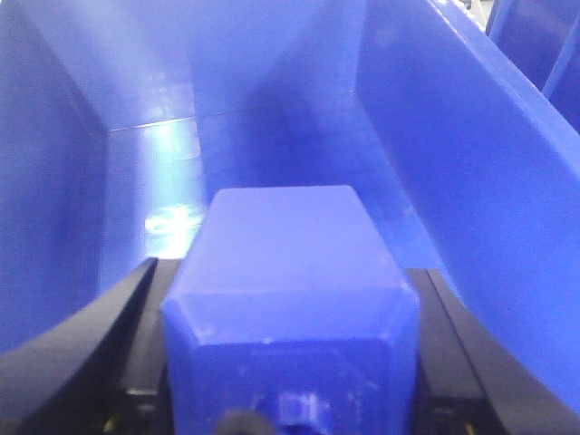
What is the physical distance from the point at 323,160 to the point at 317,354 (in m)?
0.405

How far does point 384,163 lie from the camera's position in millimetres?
459

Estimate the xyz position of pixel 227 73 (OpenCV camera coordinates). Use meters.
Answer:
(-0.056, -0.134, 0.483)

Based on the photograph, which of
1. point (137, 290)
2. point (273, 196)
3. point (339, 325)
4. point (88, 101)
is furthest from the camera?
point (88, 101)

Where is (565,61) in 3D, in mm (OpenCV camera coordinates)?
(251, -120, 396)

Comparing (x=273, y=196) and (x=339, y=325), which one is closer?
(x=339, y=325)

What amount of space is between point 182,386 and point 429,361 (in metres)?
0.043

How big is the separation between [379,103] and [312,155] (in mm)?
87

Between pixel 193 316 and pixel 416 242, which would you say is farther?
pixel 416 242

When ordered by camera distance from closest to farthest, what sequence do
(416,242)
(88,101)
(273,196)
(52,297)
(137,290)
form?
(137,290) < (273,196) < (52,297) < (416,242) < (88,101)

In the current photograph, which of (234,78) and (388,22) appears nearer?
(388,22)

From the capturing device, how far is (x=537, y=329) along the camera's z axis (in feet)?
0.911

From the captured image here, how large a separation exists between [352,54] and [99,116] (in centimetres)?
28.5

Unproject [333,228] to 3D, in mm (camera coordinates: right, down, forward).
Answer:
(12, 7, 97)

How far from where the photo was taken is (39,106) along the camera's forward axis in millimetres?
383

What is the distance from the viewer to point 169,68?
46.5 centimetres

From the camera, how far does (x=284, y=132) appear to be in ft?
1.627

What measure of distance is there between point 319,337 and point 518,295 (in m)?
0.269

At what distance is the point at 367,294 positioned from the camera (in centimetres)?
7.5

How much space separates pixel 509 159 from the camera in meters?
0.279

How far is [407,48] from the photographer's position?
38.6 cm

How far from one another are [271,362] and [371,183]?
1.274 feet

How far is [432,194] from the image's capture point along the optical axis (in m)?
0.381
